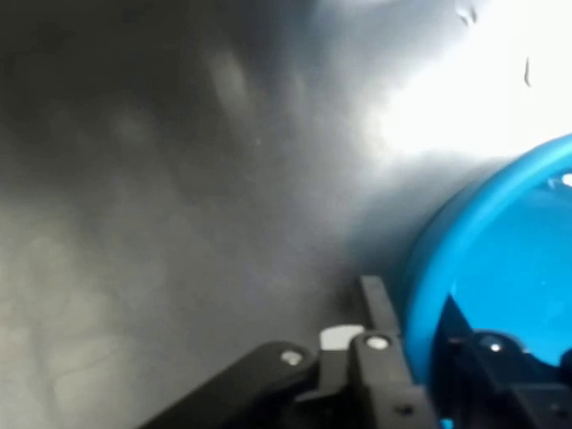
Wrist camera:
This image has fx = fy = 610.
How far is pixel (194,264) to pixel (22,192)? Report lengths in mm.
Around 49 mm.
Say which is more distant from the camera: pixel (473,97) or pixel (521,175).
Pixel (473,97).
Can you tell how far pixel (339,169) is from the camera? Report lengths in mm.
Around 170 mm.
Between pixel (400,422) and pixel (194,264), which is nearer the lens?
Pixel (400,422).
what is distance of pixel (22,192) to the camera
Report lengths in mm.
Around 163 mm.
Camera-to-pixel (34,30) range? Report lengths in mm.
Around 159 mm.
